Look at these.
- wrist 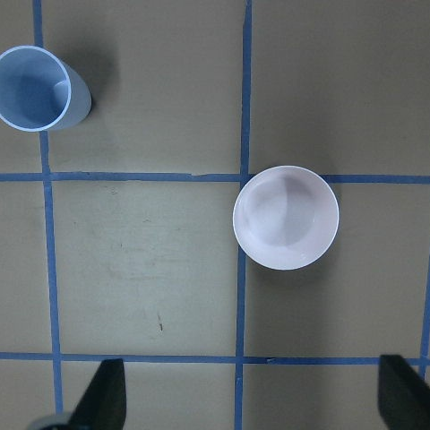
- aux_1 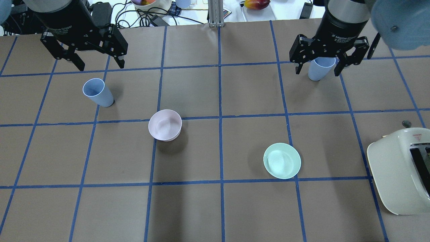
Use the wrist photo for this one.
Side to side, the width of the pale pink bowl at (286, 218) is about 0.119 metres.
